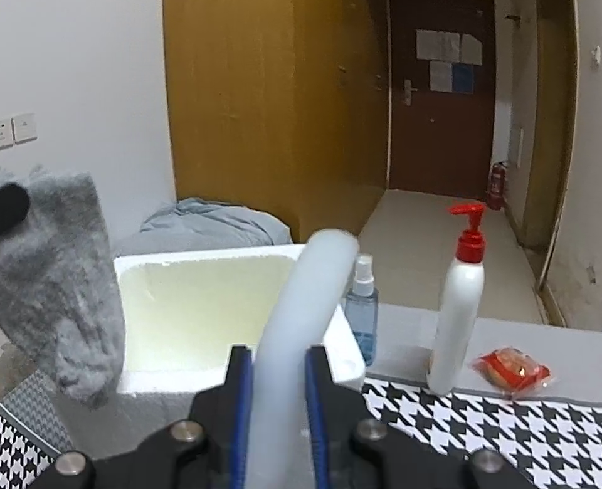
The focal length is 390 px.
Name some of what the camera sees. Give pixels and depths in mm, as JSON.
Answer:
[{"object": "pump bottle", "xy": [456, 321], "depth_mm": 337}, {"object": "tablecloth", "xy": [559, 446], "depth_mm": 281}, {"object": "box", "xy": [208, 315], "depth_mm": 330}, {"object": "white foam tube", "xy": [308, 308], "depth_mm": 134}]

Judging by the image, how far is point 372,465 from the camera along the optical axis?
7.0 cm

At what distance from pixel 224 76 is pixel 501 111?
294.3 cm

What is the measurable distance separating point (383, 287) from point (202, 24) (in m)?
1.599

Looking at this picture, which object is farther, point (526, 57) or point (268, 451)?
point (526, 57)

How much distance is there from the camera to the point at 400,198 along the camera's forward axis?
359.3cm

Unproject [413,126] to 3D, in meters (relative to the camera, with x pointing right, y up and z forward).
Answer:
(1.124, 1.173, 3.583)

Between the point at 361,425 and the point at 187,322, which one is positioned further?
the point at 187,322

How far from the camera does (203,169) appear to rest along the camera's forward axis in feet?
5.222

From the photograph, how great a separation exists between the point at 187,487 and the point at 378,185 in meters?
3.409

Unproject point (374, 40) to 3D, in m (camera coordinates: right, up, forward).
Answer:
(0.594, 1.596, 2.671)

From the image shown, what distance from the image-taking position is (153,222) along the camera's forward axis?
1.514m

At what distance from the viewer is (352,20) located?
6.505 ft

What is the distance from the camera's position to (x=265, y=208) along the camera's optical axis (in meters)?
1.560

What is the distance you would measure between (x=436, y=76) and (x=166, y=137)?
283.7 cm

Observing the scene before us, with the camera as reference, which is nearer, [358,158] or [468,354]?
[468,354]

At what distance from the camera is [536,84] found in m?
2.210

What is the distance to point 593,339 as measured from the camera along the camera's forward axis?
42.5cm
